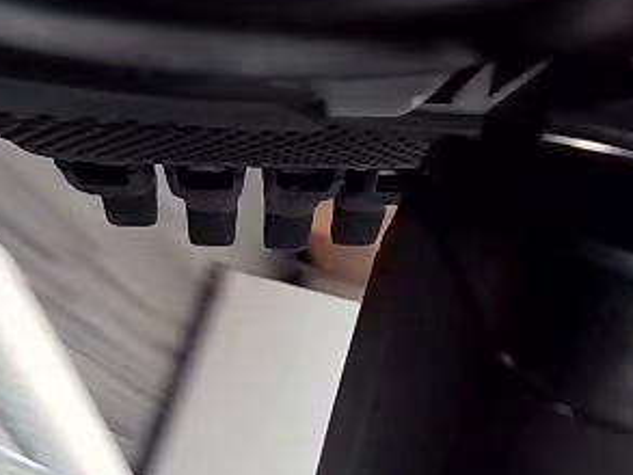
- Any idea how far the surface at 513,460 is from the surface at 383,471?
- 1.4 cm.
- Please tell me the depth of the surface at 614,435 as seen from the camera.
- 4.8 cm.
- What depth does the camera see the surface at 513,460 at?
- 5.1 cm.
- The surface at 376,428 — depth?
- 6.1 cm.
